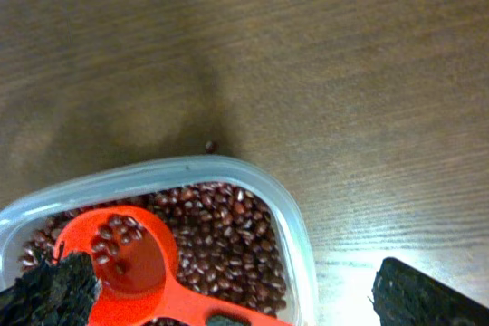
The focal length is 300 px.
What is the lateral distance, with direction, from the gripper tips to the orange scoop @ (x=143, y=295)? 1.9 in left.
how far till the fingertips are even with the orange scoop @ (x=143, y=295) 1.4 in.
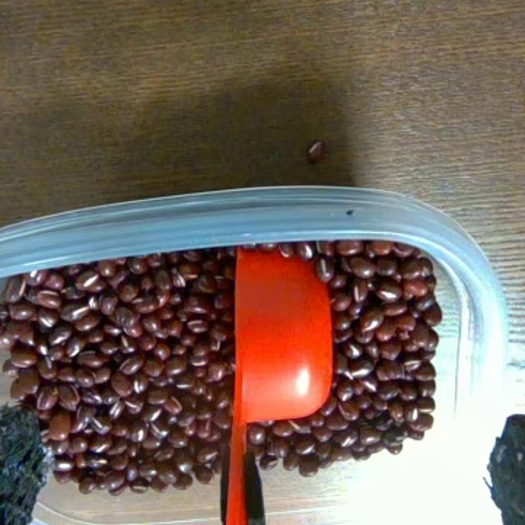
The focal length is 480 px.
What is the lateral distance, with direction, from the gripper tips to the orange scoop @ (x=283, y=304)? 0.1 in right.
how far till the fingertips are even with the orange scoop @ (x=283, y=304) 1.9 in.
